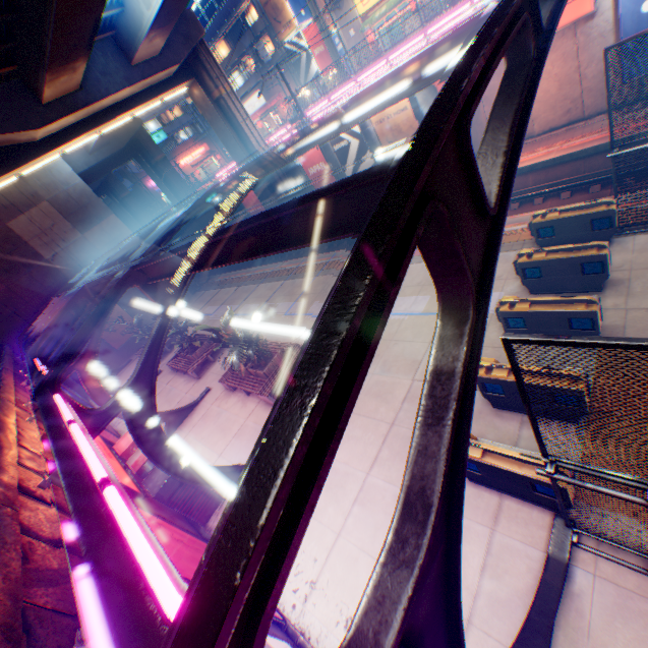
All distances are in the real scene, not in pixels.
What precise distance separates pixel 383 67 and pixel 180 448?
22.4m

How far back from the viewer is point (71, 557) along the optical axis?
149 inches

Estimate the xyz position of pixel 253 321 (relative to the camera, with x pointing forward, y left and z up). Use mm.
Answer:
(19132, 4137, 123)

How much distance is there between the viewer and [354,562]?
7010 mm

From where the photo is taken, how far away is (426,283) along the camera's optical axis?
12.9 meters

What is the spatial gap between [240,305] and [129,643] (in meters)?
21.6

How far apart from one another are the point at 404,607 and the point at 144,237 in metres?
14.9

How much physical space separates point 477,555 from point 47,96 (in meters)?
23.8

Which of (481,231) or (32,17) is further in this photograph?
(32,17)

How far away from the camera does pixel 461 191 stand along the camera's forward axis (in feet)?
8.15

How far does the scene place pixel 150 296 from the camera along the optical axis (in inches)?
295

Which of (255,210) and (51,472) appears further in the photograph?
(255,210)

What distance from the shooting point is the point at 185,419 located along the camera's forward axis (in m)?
15.1

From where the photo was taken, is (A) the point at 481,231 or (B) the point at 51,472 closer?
(A) the point at 481,231

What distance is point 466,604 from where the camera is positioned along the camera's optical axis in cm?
561

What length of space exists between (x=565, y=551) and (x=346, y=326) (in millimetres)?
6571

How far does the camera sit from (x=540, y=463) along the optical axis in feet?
17.4

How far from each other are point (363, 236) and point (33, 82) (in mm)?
21501

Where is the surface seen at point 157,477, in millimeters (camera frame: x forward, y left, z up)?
(9421, 4841, -4452)

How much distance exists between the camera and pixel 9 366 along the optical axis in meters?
12.8

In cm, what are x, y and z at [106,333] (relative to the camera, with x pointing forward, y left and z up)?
(2557, 1714, -72)

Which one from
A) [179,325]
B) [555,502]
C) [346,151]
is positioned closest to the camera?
[555,502]

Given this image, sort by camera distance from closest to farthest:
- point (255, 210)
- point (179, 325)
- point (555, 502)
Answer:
point (555, 502)
point (179, 325)
point (255, 210)
